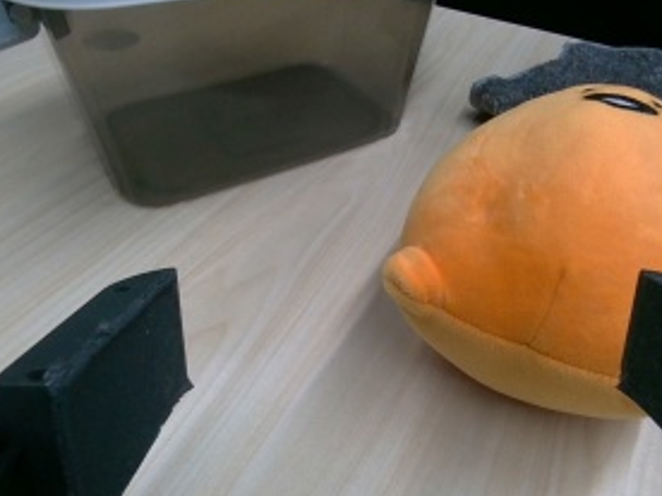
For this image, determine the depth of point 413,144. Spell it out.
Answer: Three hundred fifty-four millimetres.
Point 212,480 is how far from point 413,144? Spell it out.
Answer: Two hundred forty-seven millimetres.
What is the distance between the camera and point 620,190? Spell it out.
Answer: One hundred fifty-nine millimetres.
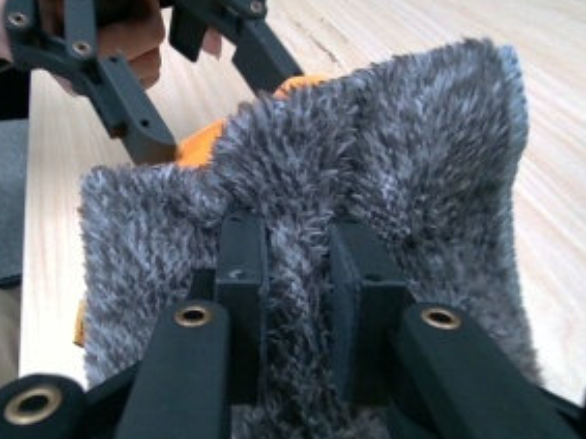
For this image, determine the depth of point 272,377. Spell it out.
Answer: Eighty-seven millimetres.
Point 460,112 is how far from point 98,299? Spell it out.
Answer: Eighty-four millimetres.
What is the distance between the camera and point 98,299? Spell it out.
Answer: Eighty-seven millimetres.
